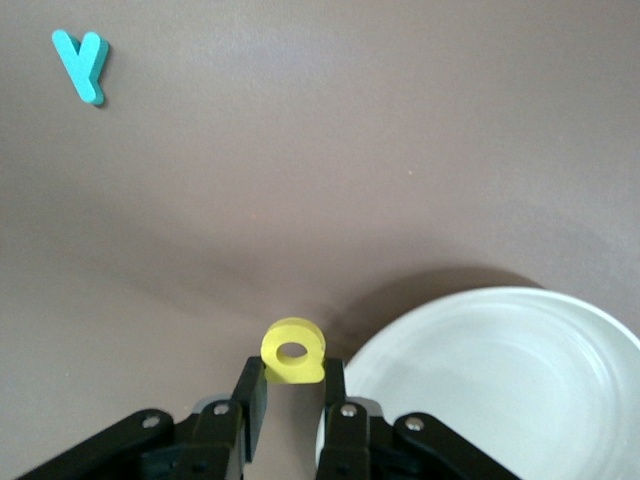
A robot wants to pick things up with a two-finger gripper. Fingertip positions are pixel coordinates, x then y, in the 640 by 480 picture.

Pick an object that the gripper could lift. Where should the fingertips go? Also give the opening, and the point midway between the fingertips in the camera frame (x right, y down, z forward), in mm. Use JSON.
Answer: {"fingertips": [[42, 68], [132, 71]], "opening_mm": 46, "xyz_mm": [-121, -88, 197]}

